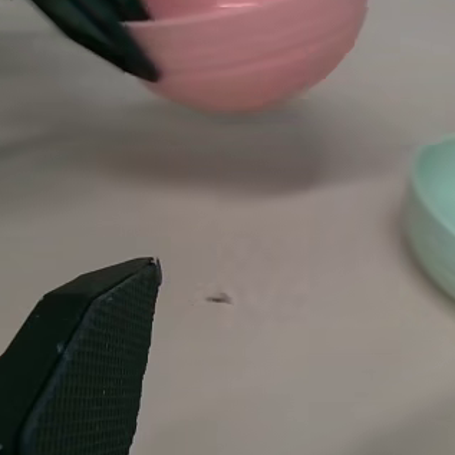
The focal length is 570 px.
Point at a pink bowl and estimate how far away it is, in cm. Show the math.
Position in the image: (249, 27)
Edges: (152, 56), (366, 1)
Size in the image = sqrt((366 - 152)^2 + (56 - 1)^2) = 221 px
Real size ≈ 10.9 cm
Depth = focal length * real size / size in the image = 570 * 10.9 / 221 = 28.1 cm
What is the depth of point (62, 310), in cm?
7.4
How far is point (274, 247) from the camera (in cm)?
29.8
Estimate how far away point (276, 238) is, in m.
0.304
